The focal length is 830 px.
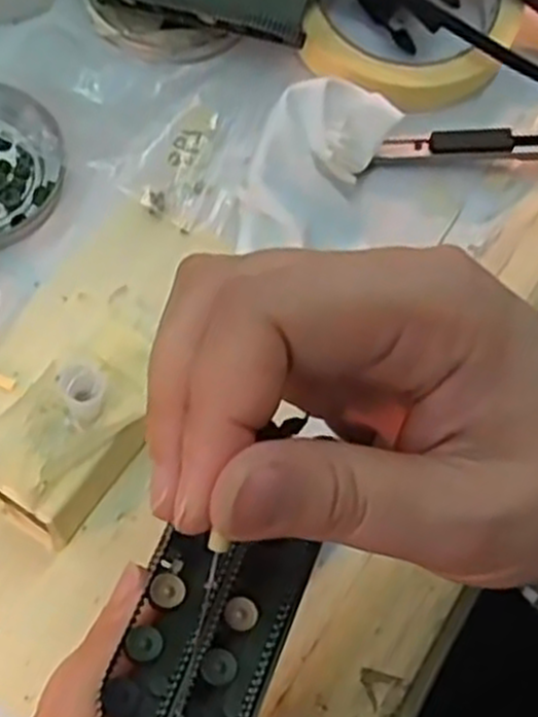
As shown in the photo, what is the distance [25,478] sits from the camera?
249mm

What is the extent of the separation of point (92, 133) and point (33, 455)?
0.146 metres

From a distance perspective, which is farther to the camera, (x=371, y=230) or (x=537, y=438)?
(x=371, y=230)

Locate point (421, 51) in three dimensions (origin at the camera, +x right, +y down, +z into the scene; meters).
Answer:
(0.064, -0.129, 0.393)

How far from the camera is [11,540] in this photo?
0.899 ft

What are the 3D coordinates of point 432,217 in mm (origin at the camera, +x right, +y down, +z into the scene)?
(65, -55, 361)

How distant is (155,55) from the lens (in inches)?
14.87

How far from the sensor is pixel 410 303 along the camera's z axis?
6.34 inches

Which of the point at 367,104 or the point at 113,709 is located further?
the point at 367,104

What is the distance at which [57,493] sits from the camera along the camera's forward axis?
0.831ft

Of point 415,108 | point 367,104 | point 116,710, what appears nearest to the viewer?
point 116,710

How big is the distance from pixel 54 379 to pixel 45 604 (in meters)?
0.077

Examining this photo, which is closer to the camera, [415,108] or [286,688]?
[286,688]

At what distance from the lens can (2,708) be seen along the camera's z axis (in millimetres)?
249

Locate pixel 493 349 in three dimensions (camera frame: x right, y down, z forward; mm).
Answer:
(43, 0, 168)

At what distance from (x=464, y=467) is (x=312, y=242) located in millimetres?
178

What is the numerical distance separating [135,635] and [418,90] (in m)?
0.278

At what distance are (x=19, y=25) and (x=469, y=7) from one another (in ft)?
0.675

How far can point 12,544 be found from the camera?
27.4cm

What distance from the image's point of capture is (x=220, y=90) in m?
0.368

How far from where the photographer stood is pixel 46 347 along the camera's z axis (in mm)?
312

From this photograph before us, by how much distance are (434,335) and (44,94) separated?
252 millimetres

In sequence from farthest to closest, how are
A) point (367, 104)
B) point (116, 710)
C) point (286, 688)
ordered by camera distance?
point (367, 104) > point (286, 688) > point (116, 710)
